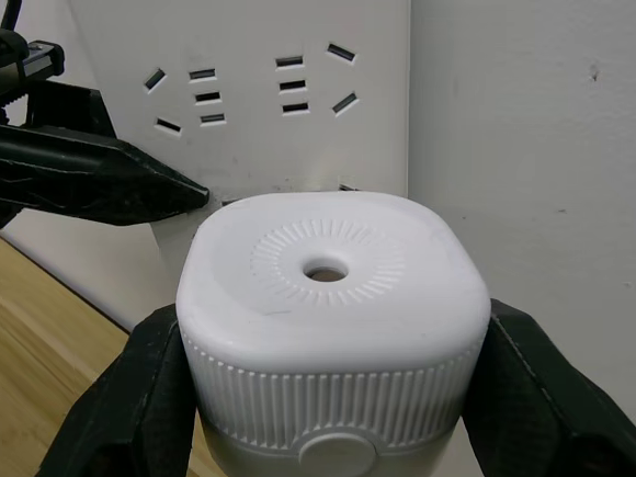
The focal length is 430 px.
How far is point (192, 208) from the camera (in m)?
0.142
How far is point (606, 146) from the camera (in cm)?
11.5
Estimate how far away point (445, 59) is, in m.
0.121
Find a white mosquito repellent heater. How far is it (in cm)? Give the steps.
Location: (334, 307)
Edge pixels: (185, 345), (480, 345)
Size in the image = 480 - 185 = 295 px
Actual size ≈ 4.9 cm
Depth = focal length × actual size / size in the image = 430 × 4.9 / 295 = 7.1 cm
